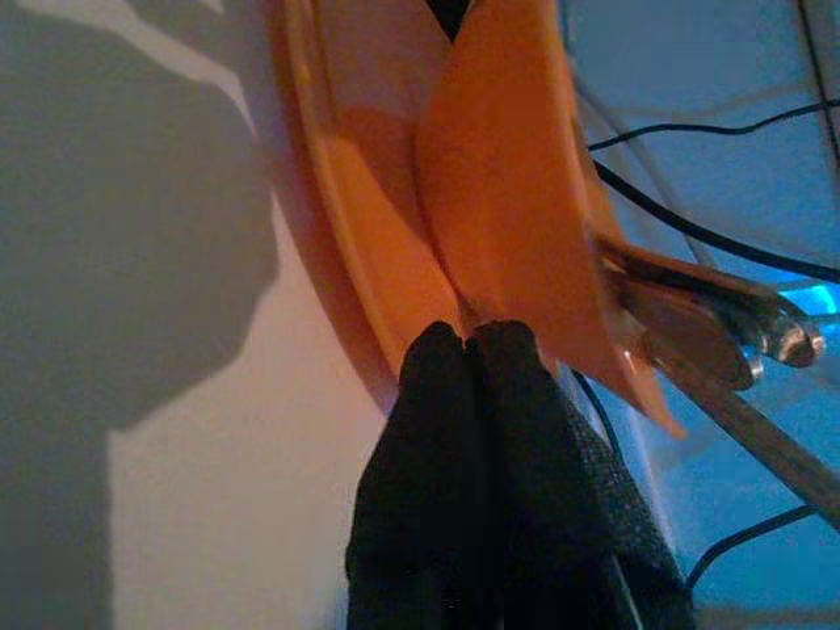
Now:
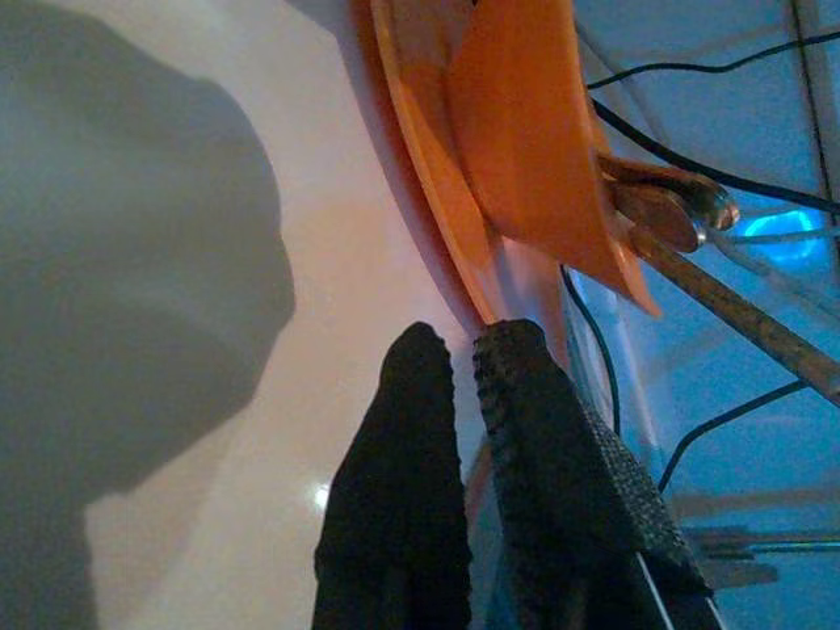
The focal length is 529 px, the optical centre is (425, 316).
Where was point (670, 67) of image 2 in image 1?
[680, 128]
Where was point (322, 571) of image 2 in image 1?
on the gripper
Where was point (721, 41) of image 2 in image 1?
[736, 101]
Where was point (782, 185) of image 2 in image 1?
[812, 258]
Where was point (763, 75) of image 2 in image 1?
[785, 138]
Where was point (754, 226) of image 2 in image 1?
hidden
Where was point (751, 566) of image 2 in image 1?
out of view
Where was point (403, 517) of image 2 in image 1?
on the gripper
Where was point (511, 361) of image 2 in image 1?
on the gripper
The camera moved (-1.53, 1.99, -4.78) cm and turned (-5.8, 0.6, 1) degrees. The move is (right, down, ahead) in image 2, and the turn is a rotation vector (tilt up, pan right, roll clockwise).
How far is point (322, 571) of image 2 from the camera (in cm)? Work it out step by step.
Match in image 1: it moves with the camera, so can't triangulate
Estimated depth ≈ 6.1 cm
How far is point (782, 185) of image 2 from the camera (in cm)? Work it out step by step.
Match in image 1: (812, 258)
Lens distortion: small
With the camera's turn undone = (812, 258) rotated by (5.8, -0.6, -1) degrees = (808, 197)
Parallax in x = 808 - 782 = 26 px
Pixels from centre = 808 - 425 = 383 px
Depth = (focal length * move right - pixels from centre * move ahead) / parallax = (529 * (-1.53) - 383 * (-4.78)) / 26 = (-809.37 - (-1830.74)) / 26 = 1021.37 / 26 = 39.3 cm
